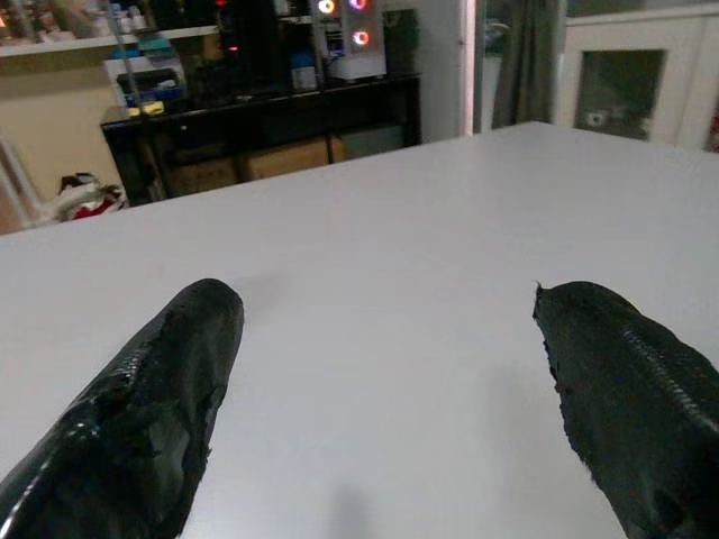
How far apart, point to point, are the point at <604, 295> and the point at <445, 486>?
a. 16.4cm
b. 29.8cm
a
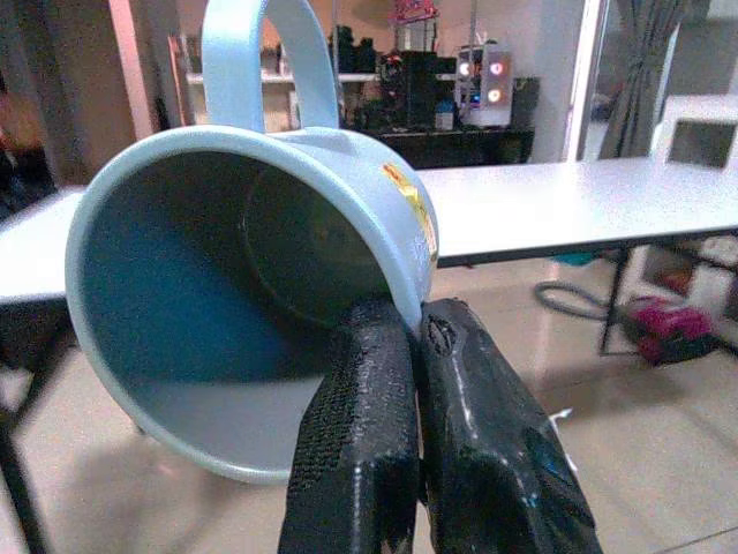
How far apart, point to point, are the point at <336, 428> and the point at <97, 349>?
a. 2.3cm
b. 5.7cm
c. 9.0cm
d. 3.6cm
b
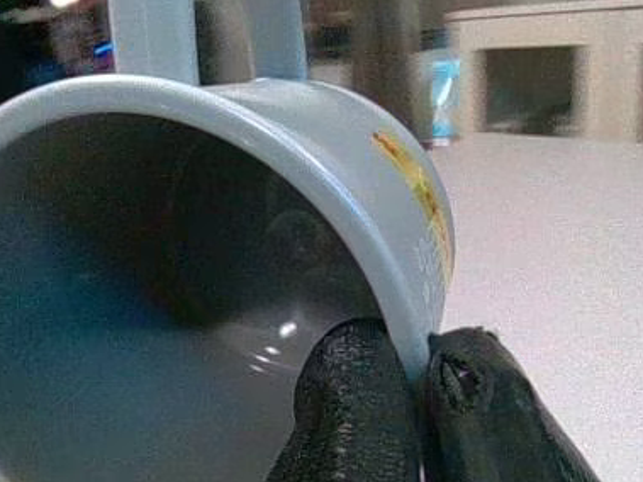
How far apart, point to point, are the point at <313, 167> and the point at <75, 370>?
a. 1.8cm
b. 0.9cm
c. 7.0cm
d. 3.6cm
c
